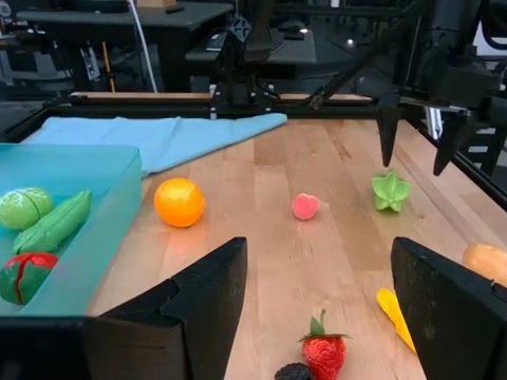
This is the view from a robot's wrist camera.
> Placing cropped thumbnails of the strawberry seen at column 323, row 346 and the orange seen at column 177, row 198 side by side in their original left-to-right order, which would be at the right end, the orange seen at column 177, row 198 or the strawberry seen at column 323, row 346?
the strawberry
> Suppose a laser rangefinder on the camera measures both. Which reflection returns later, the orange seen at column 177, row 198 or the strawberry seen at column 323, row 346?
the orange
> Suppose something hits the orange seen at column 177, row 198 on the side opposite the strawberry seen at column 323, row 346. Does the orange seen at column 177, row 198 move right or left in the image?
right
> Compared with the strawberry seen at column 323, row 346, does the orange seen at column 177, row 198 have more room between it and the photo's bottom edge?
yes
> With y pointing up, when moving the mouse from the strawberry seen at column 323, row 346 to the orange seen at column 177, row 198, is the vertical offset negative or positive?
positive
